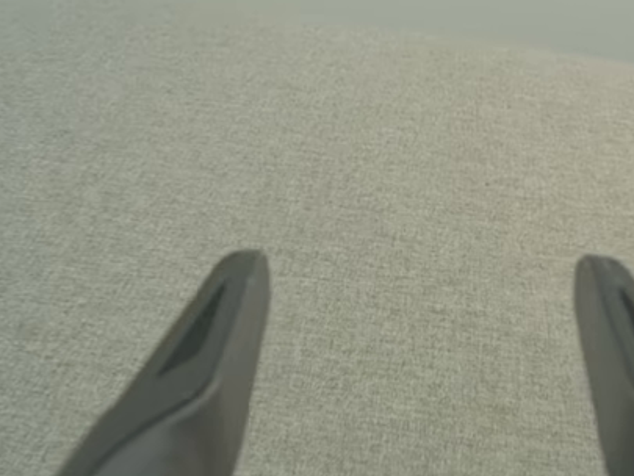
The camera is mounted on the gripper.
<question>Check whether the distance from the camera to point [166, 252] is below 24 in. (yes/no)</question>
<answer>yes</answer>
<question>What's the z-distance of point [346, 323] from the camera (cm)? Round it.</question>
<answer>roughly 26 cm</answer>
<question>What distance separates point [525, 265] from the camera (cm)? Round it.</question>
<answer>roughly 28 cm</answer>
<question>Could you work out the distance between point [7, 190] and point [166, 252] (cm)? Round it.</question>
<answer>roughly 8 cm</answer>
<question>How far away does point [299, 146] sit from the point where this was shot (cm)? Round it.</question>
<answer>roughly 35 cm</answer>
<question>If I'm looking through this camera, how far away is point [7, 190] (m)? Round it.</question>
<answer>roughly 0.32 m</answer>
